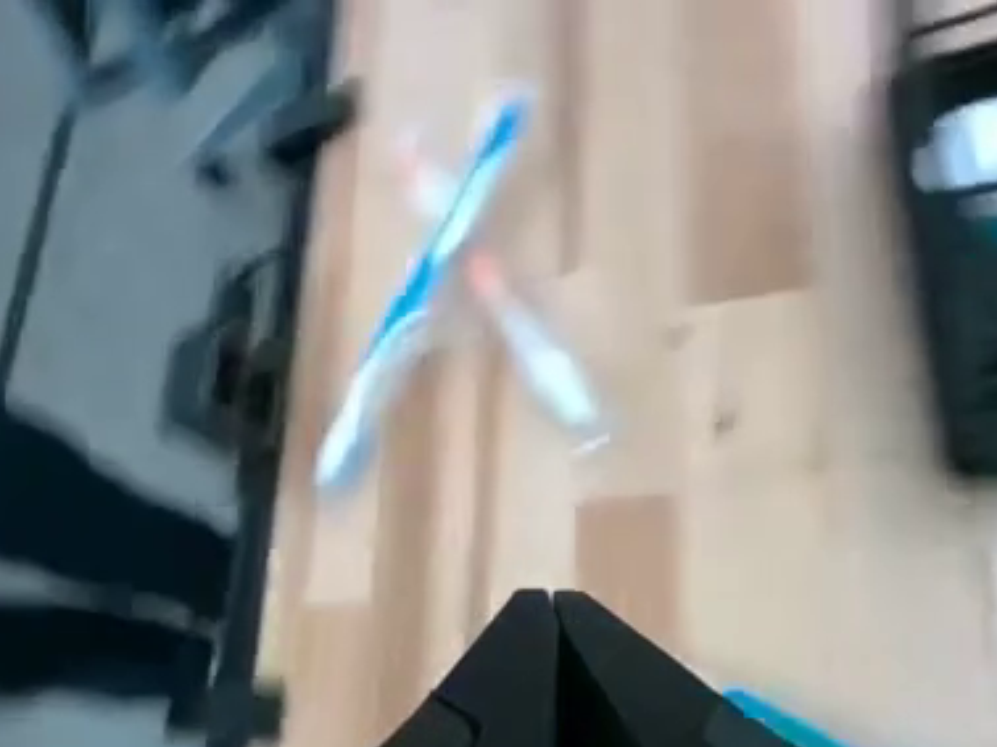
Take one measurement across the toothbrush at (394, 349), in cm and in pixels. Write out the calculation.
Real size ≈ 19.0 cm
Endpoints: (326, 487), (522, 95)
Size in the image = √((522 - 326)² + (487 - 95)²) = 438 px
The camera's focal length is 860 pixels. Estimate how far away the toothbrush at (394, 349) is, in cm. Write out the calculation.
Distance from the camera = focal length · real size / size in the image = 860 · 19.0 / 438 = 37.3 cm
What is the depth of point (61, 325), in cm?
189.3
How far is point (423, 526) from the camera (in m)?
0.351
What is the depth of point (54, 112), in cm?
221.2
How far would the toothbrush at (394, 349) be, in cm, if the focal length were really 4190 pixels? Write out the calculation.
Distance from the camera = focal length · real size / size in the image = 4190 · 19.0 / 438 = 181.8 cm
